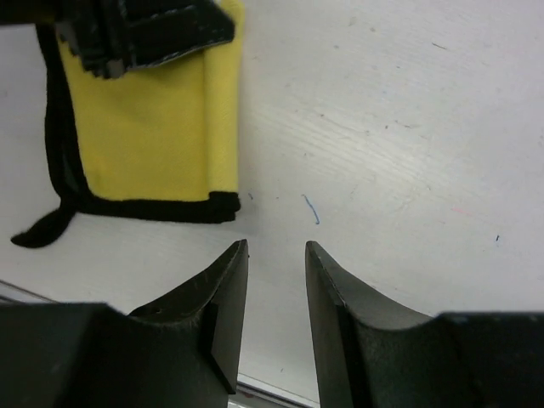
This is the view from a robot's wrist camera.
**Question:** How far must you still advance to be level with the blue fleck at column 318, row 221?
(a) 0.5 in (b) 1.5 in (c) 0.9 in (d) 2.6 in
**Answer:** d

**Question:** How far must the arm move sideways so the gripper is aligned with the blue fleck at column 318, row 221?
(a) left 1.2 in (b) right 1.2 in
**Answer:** b

